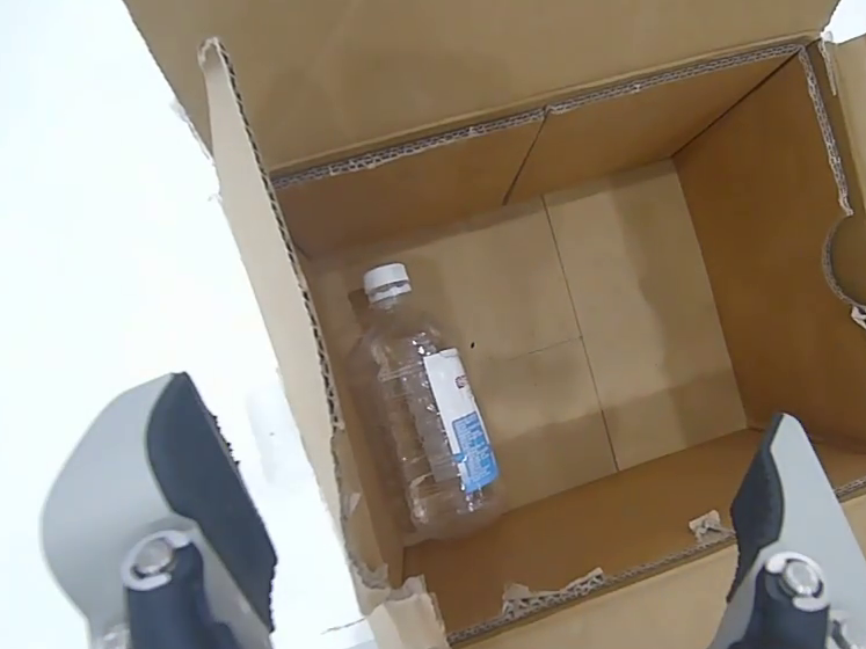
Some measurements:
> Measured from the camera's view, what's the offset of the bottle at 409,376 from the box at 507,36 in left/right, up/down and forward/back? Answer in meters. Round it.
left 0.06 m, then down 0.14 m, then forward 0.13 m
> Would the bottle turn out too wide for fingers spreading to 0.03 m?
yes
